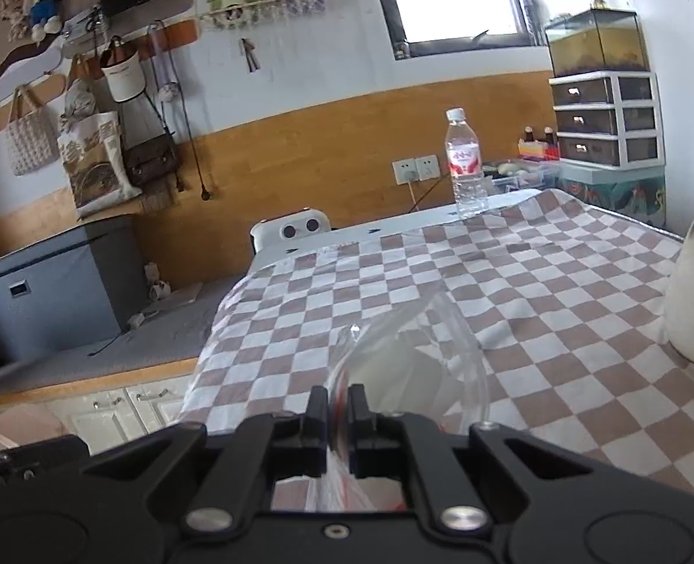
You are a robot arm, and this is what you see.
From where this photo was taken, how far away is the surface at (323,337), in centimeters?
Approximately 48.7 cm.
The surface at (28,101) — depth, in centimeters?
Approximately 131.0 cm.
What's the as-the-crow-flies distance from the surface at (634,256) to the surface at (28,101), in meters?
Approximately 2.000 m.
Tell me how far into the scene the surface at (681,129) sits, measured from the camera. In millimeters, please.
Approximately 913 mm.
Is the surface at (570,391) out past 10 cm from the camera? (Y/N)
Y.
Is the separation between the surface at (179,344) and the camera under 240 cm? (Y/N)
Y.
